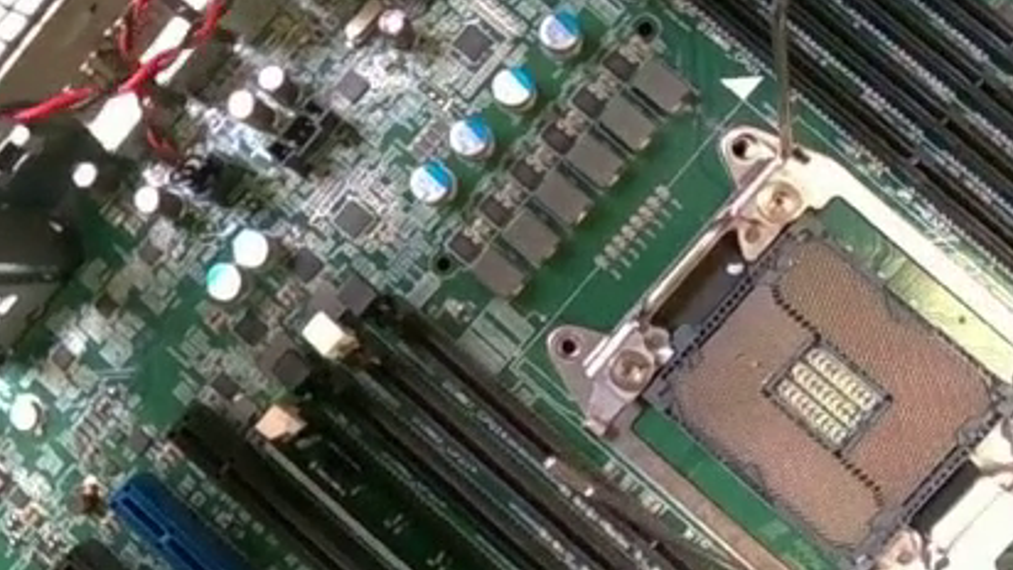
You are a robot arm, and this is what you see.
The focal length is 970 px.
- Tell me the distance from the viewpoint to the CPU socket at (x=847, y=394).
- 203 millimetres
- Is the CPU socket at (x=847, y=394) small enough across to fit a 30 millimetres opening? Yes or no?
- no
